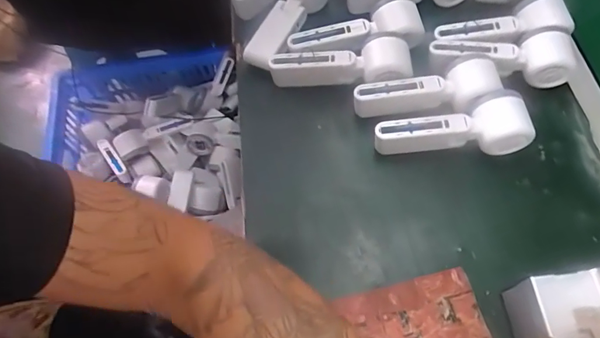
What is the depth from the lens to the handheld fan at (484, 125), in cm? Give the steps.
Edge pixels: (376, 150), (528, 111)
True size across the line of sight ≈ 17.5 cm
Size in pixels = √((528 − 376)² + (150 − 111)²) = 157 px
Focal length ≈ 440 px
Depth = focal length × true size ÷ size in pixels = 440 × 17.5 ÷ 157 = 49.0 cm
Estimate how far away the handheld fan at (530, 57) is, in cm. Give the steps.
Edge pixels: (434, 41), (575, 66)
True size across the line of sight ≈ 17.3 cm
Size in pixels = √((575 − 434)² + (66 − 41)²) = 143 px
Depth = focal length × true size ÷ size in pixels = 440 × 17.3 ÷ 143 = 53.2 cm
